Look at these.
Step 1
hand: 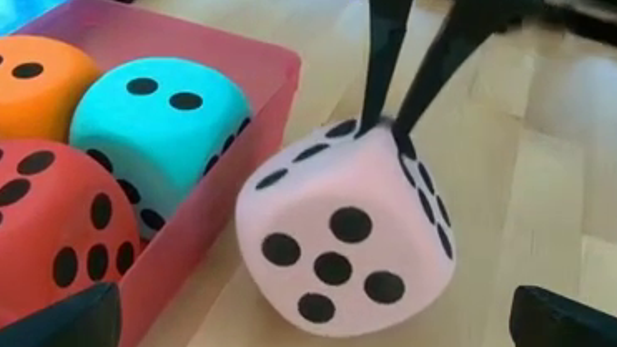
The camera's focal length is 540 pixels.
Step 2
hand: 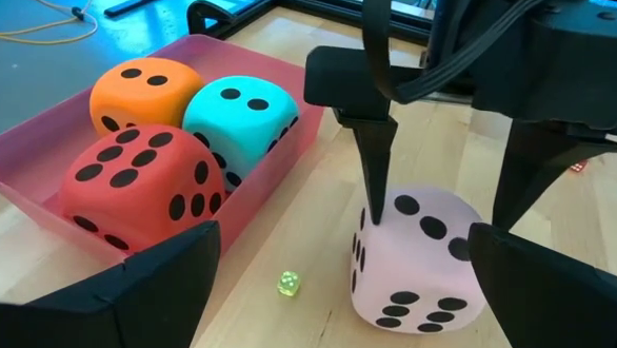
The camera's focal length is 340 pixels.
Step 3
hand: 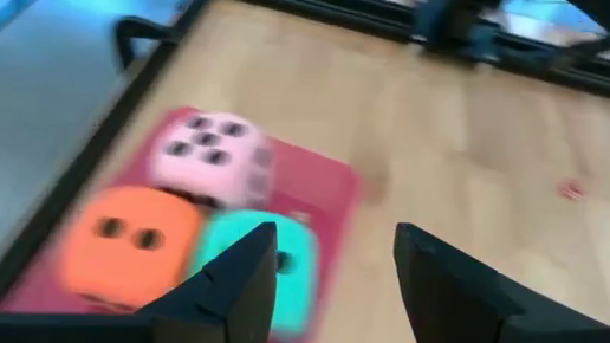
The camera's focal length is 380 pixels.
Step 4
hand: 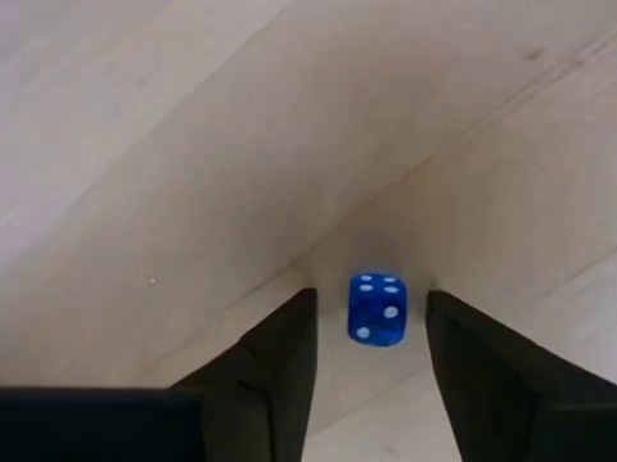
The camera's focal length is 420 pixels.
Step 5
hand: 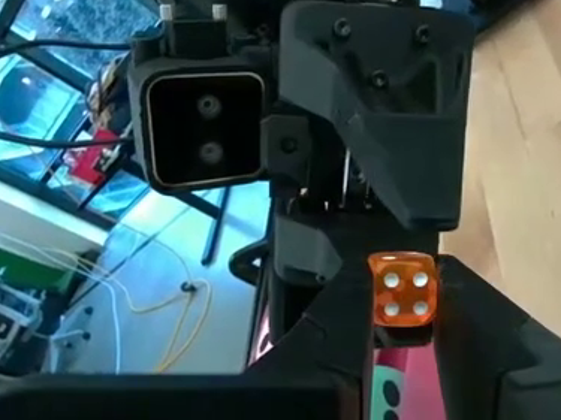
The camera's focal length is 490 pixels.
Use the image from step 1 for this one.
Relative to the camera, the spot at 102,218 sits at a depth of 9 inches.
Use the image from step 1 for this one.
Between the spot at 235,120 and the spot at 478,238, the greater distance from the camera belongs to the spot at 478,238.
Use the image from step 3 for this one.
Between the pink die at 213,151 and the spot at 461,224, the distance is 11 inches.
